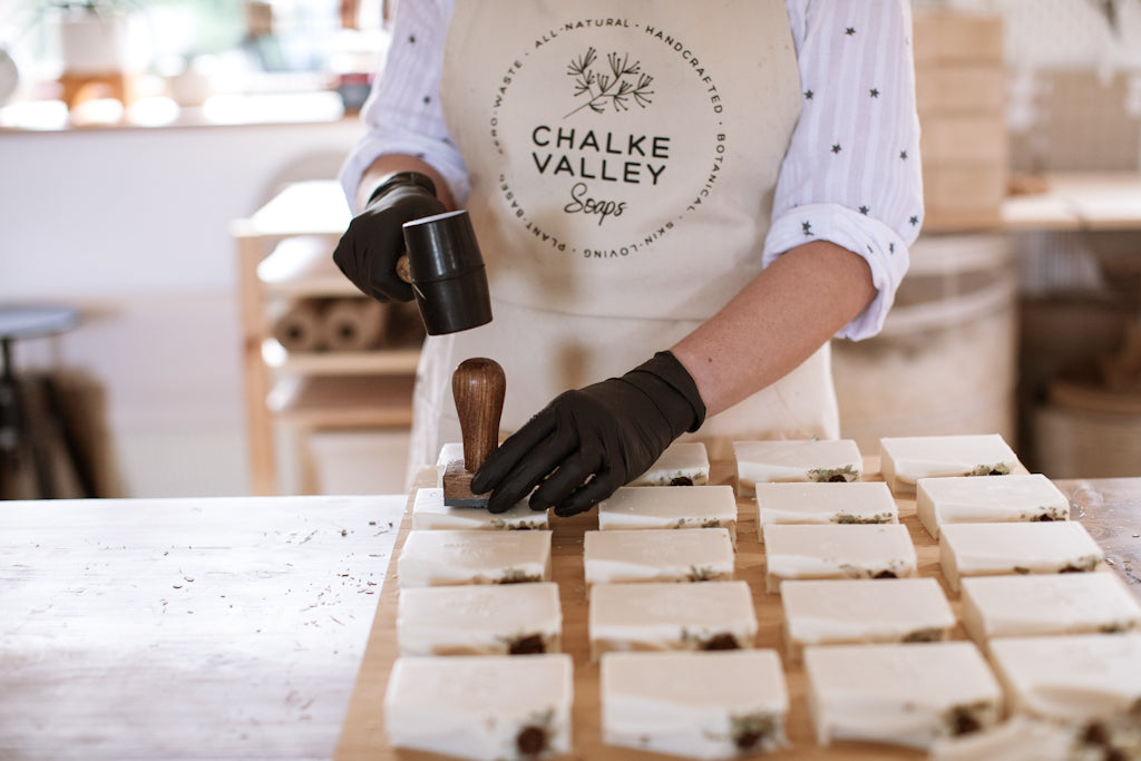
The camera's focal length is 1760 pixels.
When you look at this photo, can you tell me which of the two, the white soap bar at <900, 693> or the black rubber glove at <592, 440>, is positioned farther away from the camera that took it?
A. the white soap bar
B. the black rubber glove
B

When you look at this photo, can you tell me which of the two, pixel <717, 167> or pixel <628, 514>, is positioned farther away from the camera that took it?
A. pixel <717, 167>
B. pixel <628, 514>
A

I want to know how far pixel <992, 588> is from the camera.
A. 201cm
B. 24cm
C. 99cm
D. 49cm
C

